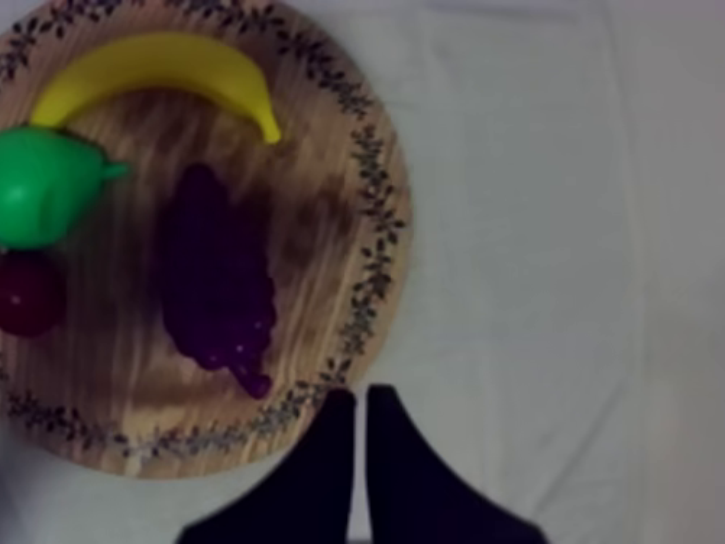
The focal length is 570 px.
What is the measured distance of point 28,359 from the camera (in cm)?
27.9

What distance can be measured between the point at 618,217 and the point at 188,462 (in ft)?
1.241

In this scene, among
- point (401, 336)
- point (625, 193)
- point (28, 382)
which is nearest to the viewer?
point (28, 382)

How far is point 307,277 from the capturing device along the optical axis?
0.341 metres

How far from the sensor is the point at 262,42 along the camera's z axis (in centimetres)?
31.6

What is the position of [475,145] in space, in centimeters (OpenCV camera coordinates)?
(7.8, -8.8, 38.0)

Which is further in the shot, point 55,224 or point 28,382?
point 28,382

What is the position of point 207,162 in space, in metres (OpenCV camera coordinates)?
(-0.091, -0.064, 0.316)

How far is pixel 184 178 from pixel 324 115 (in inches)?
3.75

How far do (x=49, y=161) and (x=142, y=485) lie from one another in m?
0.203

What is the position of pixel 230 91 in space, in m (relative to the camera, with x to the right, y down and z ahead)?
(-0.073, -0.099, 0.294)

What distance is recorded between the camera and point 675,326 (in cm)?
45.0

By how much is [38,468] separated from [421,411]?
26.0 centimetres

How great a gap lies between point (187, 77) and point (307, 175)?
0.095 metres

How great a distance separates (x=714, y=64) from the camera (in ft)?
1.189

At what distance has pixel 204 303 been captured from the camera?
278mm

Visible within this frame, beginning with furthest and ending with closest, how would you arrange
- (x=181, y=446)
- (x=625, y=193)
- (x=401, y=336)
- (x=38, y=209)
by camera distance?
(x=625, y=193), (x=401, y=336), (x=181, y=446), (x=38, y=209)

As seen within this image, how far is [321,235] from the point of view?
34.3cm

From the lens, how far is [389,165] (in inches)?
13.75

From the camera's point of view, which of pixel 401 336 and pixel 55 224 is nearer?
pixel 55 224

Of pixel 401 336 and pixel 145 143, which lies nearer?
pixel 145 143

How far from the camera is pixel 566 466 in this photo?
0.445 meters

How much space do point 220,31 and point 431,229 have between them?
18.7cm
